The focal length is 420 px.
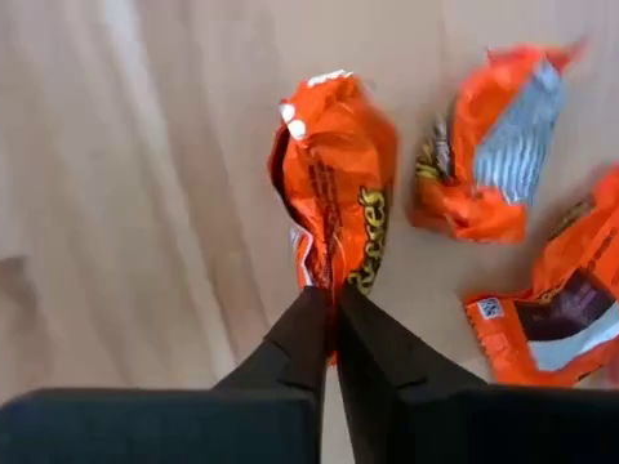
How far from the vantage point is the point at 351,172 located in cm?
10.1

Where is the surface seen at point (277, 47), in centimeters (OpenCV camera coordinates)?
(-0.9, -5.1, 11.5)

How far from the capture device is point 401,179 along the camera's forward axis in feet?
0.43

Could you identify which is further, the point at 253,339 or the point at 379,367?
the point at 253,339

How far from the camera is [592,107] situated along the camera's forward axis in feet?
0.49

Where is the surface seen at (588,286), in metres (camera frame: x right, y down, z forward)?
(0.084, 0.016, 0.128)

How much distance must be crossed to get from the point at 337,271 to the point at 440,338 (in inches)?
2.36

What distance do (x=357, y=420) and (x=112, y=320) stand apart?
0.07 m

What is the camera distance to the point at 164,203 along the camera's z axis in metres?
0.11

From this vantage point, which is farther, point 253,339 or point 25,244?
point 253,339

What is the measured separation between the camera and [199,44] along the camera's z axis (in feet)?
0.36

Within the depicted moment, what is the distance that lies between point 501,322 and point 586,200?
1.92 inches

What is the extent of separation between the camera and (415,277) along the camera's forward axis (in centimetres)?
13.6

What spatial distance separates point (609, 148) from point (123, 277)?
0.17 meters

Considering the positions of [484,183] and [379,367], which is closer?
[379,367]

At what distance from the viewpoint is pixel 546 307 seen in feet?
0.42

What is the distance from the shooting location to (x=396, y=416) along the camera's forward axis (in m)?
0.06

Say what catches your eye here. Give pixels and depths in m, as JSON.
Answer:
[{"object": "packet", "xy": [338, 205], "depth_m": 0.102}]
